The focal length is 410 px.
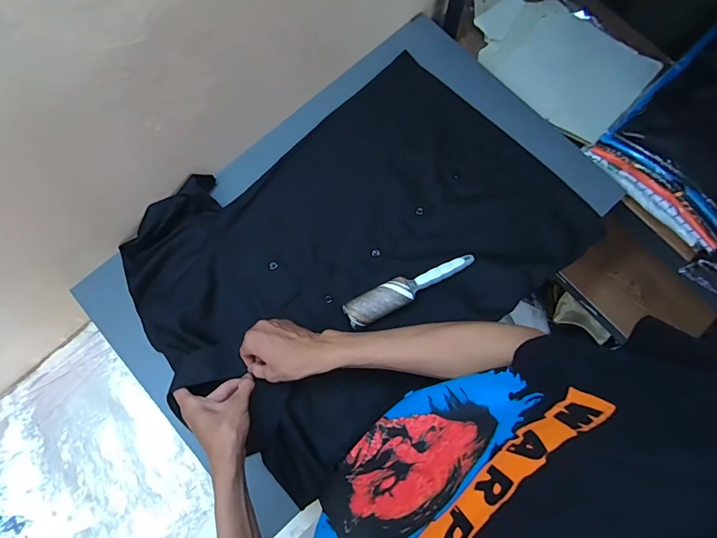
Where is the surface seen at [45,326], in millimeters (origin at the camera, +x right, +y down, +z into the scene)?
(-580, 107, 749)

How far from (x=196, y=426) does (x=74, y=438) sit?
16.35 inches

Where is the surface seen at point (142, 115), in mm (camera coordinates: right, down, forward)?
(-270, -192, 506)

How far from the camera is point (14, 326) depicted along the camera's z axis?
2.376 feet

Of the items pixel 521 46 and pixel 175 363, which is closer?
pixel 175 363

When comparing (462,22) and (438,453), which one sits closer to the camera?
(438,453)

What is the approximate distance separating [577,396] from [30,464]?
92.7cm

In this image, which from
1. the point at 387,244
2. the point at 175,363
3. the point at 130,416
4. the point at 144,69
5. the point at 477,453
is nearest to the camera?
the point at 477,453

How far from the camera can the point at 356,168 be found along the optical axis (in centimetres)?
73.2

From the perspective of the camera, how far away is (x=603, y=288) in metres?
1.128

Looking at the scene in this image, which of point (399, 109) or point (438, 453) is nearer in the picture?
point (438, 453)

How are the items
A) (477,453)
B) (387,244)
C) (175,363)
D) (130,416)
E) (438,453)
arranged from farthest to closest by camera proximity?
1. (130,416)
2. (387,244)
3. (175,363)
4. (438,453)
5. (477,453)

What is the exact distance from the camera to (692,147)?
2.246 ft

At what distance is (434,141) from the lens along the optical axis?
74.2 centimetres

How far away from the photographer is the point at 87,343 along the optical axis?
0.800 meters

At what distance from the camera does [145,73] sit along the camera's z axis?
46.2 centimetres

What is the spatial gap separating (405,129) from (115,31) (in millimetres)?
472

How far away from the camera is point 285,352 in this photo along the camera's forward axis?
0.535 m

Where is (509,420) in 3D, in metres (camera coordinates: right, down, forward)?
(0.128, 0.128, 0.343)

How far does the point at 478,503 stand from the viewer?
27.8 centimetres

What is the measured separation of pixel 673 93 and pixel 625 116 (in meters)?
0.075

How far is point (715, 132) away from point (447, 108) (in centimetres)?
42.8

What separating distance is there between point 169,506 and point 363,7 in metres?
0.959
